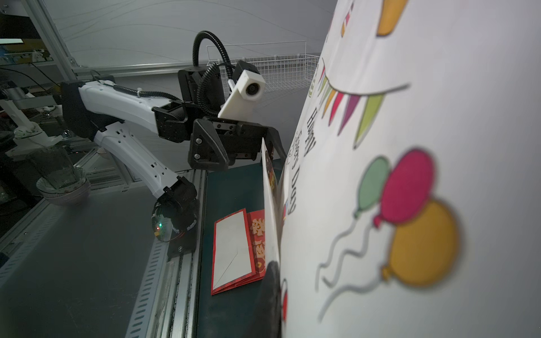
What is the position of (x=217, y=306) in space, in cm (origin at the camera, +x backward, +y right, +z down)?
(-41.9, -13.1, 29.1)

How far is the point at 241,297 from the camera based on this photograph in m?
0.433

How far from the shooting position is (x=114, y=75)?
0.612 metres

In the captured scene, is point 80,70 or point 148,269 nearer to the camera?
point 148,269

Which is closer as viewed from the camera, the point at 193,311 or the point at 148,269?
the point at 193,311

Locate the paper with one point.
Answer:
(410, 175)

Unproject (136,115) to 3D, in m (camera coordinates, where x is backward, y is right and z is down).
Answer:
(-0.364, -0.271, -0.087)

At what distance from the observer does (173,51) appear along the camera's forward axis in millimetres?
627

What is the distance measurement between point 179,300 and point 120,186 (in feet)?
1.822

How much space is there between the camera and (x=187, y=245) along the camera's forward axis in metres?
0.527

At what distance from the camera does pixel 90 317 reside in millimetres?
403

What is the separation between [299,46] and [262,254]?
69.7 cm

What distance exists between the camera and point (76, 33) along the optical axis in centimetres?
55.5

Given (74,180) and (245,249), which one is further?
(74,180)

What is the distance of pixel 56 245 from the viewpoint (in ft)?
1.779

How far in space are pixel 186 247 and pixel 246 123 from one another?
0.411 meters

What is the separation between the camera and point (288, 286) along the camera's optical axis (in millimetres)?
72

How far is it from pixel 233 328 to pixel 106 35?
2.679ft
